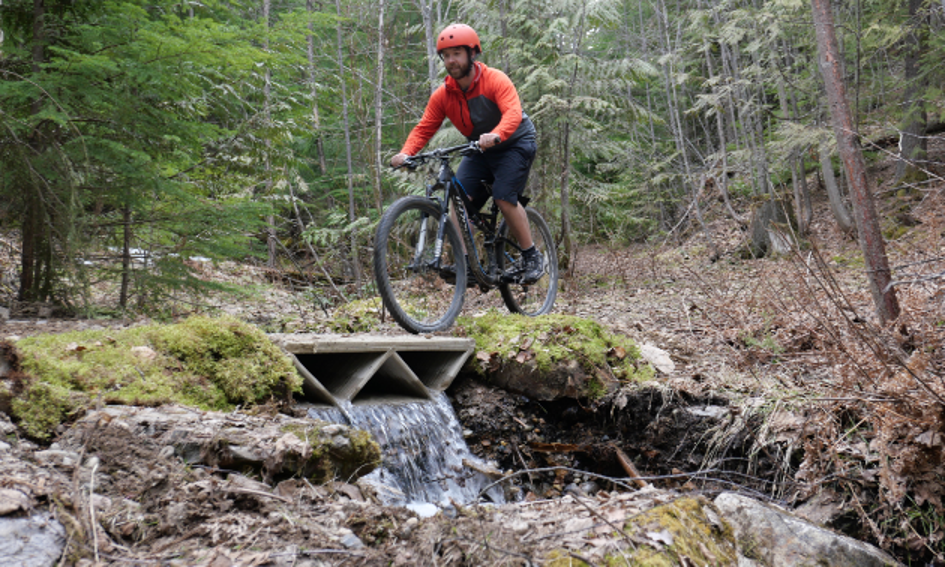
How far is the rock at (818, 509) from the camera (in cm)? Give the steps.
Edges: (797, 516), (832, 490)
Actual size: about 23.3 cm
Apparent size = sqrt((832 - 797)^2 + (516 - 490)^2) = 44 px
Focal length: about 610 px
Distance = focal length * actual size / apparent size = 610 * 23.3 / 44 = 323.0 cm
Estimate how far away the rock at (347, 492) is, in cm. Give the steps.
Edges: (332, 483), (364, 499)
Actual size: about 15.3 cm
Apparent size = sqrt((364 - 332)^2 + (499 - 483)^2) = 36 px
Distance = focal length * actual size / apparent size = 610 * 15.3 / 36 = 259.2 cm
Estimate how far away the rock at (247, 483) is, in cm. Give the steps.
Edges: (227, 475), (270, 491)
Actual size: about 17.6 cm
Apparent size = sqrt((270 - 227)^2 + (491 - 475)^2) = 46 px
Distance = focal length * actual size / apparent size = 610 * 17.6 / 46 = 233.4 cm
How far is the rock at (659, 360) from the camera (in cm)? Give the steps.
Edges: (641, 344), (672, 372)
Actual size: about 37.9 cm
Apparent size = sqrt((672 - 641)^2 + (372 - 344)^2) = 42 px
Distance = focal length * actual size / apparent size = 610 * 37.9 / 42 = 550.5 cm
